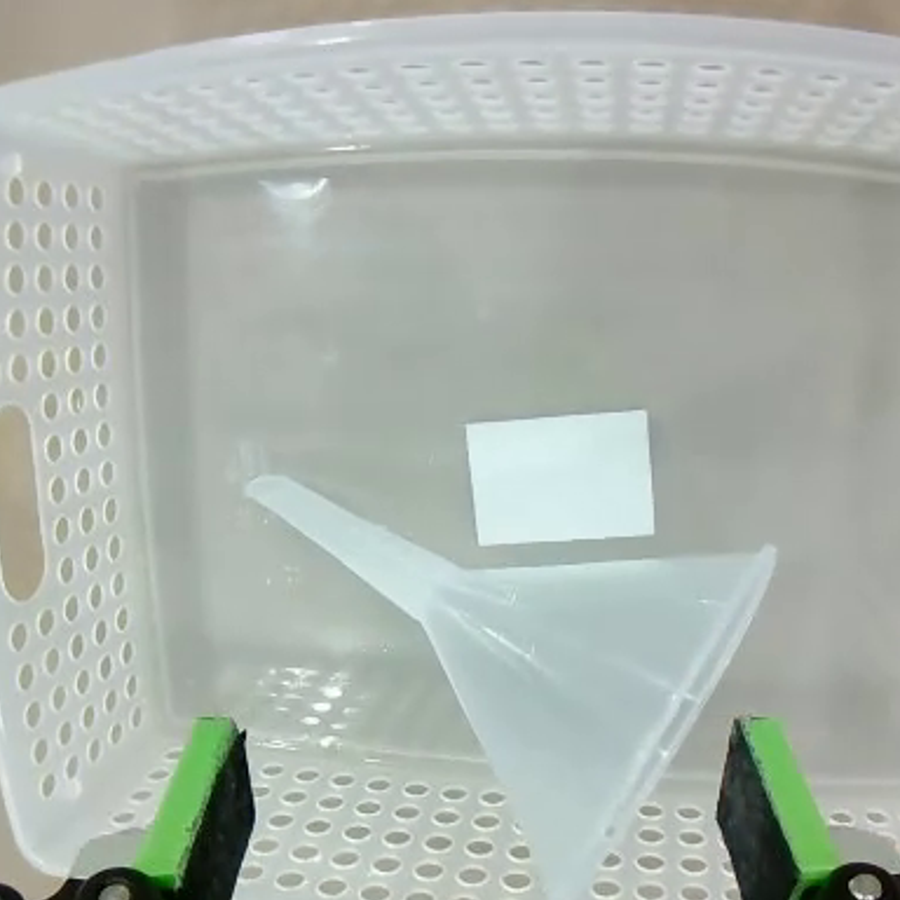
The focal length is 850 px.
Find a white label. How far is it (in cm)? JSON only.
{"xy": [561, 474], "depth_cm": 23.6}
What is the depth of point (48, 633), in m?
0.224
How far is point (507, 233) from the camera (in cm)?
22.2
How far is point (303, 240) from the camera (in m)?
0.233
